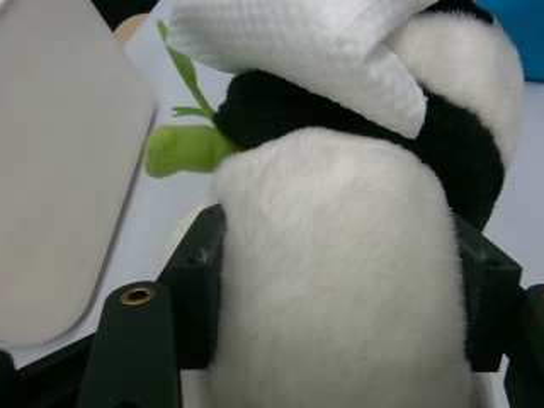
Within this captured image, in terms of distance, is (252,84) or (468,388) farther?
(252,84)

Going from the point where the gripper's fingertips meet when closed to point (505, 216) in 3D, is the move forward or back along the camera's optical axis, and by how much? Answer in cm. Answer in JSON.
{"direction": "forward", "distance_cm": 9.4}

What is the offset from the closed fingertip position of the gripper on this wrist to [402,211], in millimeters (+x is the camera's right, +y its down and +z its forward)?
(12, -6, -35)

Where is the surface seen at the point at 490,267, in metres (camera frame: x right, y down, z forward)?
(0.043, 0.012, 0.070)

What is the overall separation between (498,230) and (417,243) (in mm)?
163

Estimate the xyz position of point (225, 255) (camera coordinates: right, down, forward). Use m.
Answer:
(-0.011, 0.012, 0.087)

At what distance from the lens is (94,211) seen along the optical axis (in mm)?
268

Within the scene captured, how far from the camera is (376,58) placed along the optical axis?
9.1cm

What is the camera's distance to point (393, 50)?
0.276 feet

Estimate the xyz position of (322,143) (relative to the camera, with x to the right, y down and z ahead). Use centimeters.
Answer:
(1.2, -1.5, 8.8)

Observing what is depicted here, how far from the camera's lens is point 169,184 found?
0.308 metres

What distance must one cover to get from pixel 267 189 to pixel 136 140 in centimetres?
27.3

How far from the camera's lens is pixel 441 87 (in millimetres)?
84

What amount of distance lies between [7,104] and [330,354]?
225 millimetres

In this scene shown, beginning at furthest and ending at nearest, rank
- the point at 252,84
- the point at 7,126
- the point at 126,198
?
the point at 126,198 > the point at 7,126 > the point at 252,84

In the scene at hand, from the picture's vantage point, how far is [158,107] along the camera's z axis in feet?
1.221

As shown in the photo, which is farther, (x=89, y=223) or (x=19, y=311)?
(x=89, y=223)

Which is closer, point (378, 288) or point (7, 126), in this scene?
point (378, 288)

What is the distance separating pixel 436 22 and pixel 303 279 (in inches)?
2.71

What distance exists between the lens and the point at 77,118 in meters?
0.261

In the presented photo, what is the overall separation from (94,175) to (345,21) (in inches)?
9.21

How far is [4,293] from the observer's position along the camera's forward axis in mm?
206

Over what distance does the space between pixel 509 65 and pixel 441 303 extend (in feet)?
0.232

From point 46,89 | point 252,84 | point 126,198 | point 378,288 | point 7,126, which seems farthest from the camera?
point 126,198

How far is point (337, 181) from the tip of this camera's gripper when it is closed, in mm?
34

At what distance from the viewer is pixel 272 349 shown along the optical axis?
2.84 inches

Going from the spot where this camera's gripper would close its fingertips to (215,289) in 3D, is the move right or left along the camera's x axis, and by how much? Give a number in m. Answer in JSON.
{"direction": "left", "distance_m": 0.028}
